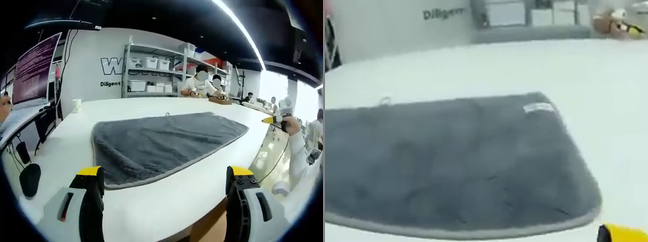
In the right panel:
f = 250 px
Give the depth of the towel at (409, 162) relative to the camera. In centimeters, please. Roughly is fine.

31 cm

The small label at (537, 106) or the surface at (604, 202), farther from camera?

The small label at (537, 106)

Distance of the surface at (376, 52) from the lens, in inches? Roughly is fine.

110 in

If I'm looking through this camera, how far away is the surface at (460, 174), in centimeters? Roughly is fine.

29 cm

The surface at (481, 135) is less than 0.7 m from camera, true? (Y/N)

Y

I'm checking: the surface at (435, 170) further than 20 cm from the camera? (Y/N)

Y

